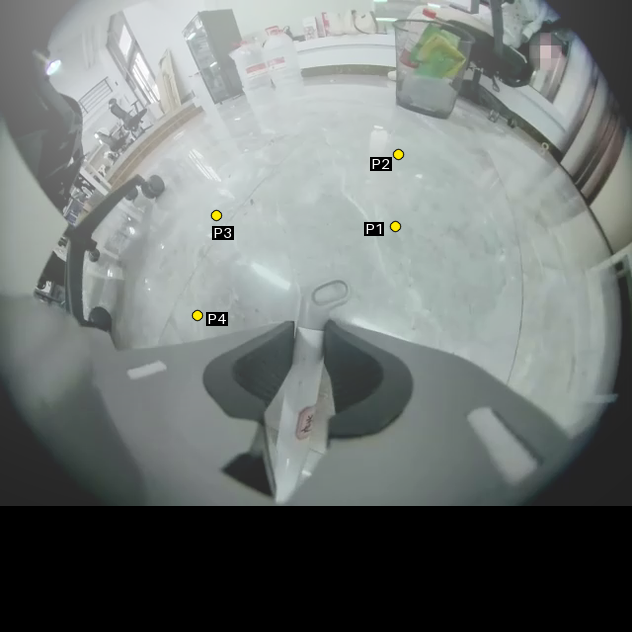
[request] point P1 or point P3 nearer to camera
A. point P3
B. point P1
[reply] B
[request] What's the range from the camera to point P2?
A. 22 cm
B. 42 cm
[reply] A
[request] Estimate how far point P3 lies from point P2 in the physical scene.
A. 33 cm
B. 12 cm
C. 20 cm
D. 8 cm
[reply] A
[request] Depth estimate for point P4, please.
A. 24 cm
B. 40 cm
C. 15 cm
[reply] C
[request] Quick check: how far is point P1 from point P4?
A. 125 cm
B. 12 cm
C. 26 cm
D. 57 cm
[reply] C
